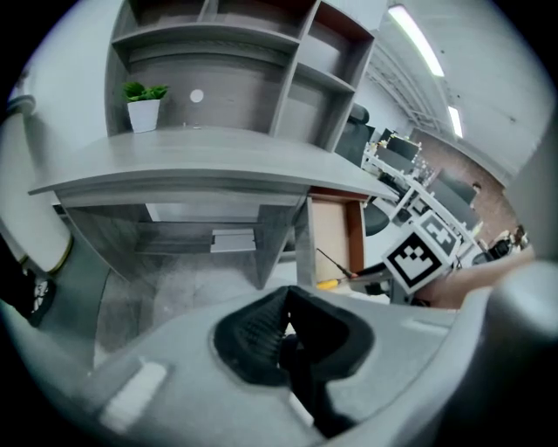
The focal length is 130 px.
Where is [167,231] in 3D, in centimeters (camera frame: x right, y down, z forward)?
(-53.6, 4.7, 48.8)

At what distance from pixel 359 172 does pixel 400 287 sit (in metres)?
0.360

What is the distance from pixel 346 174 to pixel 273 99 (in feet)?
1.392

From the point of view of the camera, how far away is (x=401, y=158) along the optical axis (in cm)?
166.6

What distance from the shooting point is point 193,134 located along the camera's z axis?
0.855ft

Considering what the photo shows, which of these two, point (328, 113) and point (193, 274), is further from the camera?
point (193, 274)

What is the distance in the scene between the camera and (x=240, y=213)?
73.0 centimetres

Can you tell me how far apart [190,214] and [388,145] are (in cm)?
309.5

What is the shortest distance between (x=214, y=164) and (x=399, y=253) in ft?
0.859

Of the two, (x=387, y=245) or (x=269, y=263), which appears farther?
(x=387, y=245)

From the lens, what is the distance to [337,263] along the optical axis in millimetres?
364

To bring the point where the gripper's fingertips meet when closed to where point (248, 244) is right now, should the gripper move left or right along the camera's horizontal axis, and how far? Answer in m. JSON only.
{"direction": "left", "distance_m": 0.177}

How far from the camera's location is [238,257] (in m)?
0.839

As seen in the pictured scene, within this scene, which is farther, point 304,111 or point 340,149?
point 340,149

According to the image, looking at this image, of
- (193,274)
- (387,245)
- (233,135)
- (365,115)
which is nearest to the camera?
(233,135)

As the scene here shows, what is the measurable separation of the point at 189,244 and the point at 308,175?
574 millimetres

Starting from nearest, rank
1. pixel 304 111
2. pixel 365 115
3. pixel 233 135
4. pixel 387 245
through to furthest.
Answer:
pixel 233 135 < pixel 304 111 < pixel 365 115 < pixel 387 245

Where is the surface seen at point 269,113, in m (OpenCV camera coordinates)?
(-0.059, -0.434, 0.438)

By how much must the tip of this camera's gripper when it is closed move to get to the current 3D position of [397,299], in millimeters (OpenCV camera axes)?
(144, 52, 20)

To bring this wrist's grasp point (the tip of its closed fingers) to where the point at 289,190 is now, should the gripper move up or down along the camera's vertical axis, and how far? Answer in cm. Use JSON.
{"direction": "up", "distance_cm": 11.3}

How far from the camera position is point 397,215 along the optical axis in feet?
6.311

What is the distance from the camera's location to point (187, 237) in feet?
1.686

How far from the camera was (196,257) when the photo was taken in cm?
74.2

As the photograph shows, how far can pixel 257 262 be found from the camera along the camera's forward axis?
76.6cm

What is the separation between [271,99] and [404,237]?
1.964 feet

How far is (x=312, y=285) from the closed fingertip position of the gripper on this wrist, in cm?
17.2

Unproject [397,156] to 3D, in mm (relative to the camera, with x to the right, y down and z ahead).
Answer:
(1945, -1121, 1730)
